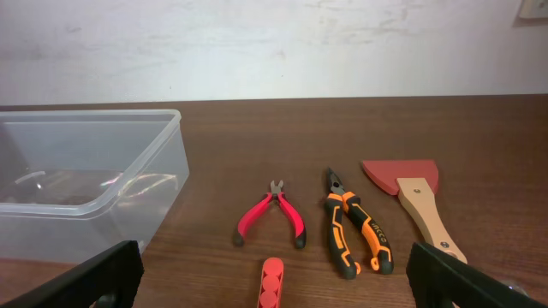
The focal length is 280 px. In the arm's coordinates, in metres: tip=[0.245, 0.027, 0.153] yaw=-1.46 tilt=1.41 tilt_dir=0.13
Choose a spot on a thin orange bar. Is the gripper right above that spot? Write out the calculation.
Thin orange bar: at (272, 282)
Going straight down, the gripper lands: below the image
Gap right in the image ≈ -0.010 m
Gap up in the image ≈ 0.078 m
Image right, in the arm's axes = (cos(yaw), sin(yaw)) = (cos(-1.46), sin(-1.46)) = (0.111, -0.994)
Image up, in the arm's axes = (-sin(yaw), cos(yaw)) = (0.994, 0.111)
Move = gap right * image right + gap up * image up = -0.010 * (0.111, -0.994) + 0.078 * (0.994, 0.111) = (0.076, 0.019) m
Target = tip + move = (0.245, 0.027) + (0.076, 0.019) = (0.321, 0.046) m
Length of the move = sqrt(0.076^2 + 0.019^2) = 0.078 m
Lined up (within 0.02 m)? 0.078 >= 0.02, so no
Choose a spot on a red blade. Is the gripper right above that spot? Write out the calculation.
Red blade: at (384, 172)
Going straight down, the gripper lands: below the image
Gap right in the image ≈ 0.135 m
Gap up in the image ≈ 0.233 m
Image right, in the arm's axes = (cos(yaw), sin(yaw)) = (cos(-1.46), sin(-1.46)) = (0.111, -0.994)
Image up, in the arm's axes = (-sin(yaw), cos(yaw)) = (0.994, 0.111)
Move = gap right * image right + gap up * image up = 0.135 * (0.111, -0.994) + 0.233 * (0.994, 0.111) = (0.247, -0.108) m
Target = tip + move = (0.245, 0.027) + (0.247, -0.108) = (0.492, -0.081) m
Length of the move = sqrt(0.247^2 + (-0.108)^2) = 0.270 m
Lined up (within 0.02 m)? 0.270 >= 0.02, so no
